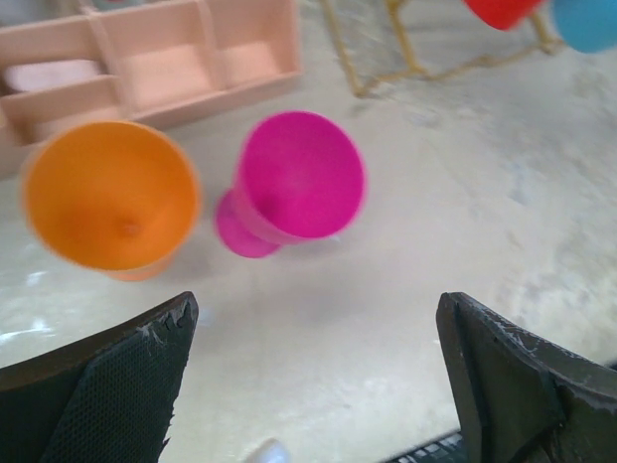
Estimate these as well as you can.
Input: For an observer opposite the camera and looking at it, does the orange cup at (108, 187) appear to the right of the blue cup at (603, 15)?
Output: yes
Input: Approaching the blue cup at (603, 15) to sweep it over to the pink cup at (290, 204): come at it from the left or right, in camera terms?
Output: right
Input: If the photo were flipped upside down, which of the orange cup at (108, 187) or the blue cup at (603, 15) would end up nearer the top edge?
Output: the orange cup
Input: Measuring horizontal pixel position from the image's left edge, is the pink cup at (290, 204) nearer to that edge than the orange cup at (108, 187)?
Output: no
